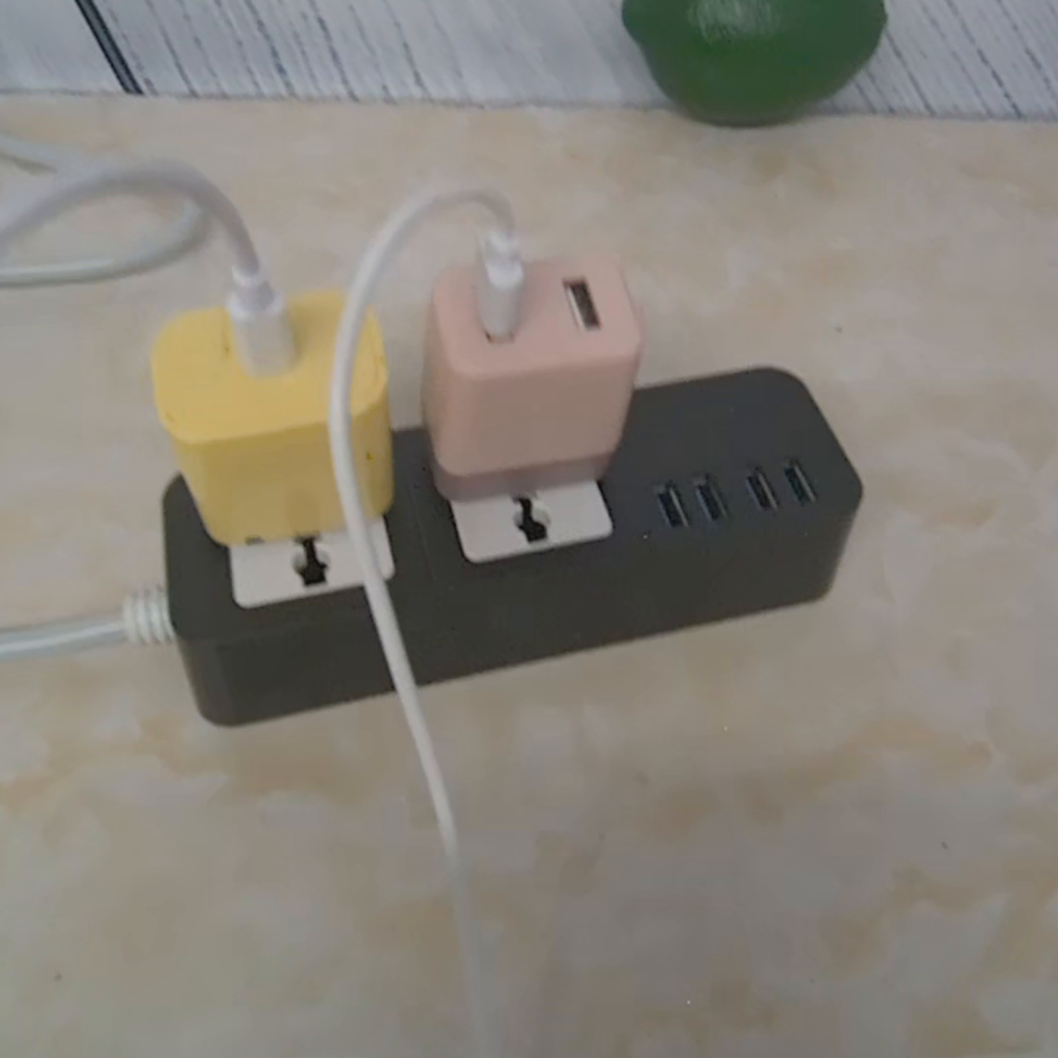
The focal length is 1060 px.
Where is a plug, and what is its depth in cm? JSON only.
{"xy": [527, 398], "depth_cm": 20.2}
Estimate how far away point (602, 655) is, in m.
0.24
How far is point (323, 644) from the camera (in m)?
0.21
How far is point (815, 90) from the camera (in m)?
0.34
